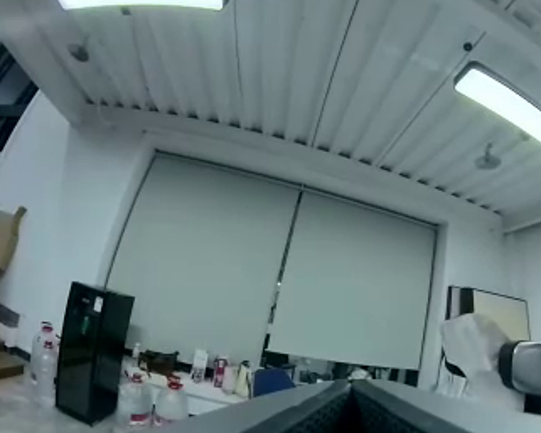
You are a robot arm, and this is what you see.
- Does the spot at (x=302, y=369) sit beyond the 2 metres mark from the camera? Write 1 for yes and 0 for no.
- 1
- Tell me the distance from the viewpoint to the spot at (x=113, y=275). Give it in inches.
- 106.3 inches
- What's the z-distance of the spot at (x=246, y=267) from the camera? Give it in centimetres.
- 272.7 centimetres
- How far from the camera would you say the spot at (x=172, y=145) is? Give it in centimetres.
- 302.1 centimetres
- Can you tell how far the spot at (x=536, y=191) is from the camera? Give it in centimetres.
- 190.3 centimetres
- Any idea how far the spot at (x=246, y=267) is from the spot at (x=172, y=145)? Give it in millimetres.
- 1633 millimetres
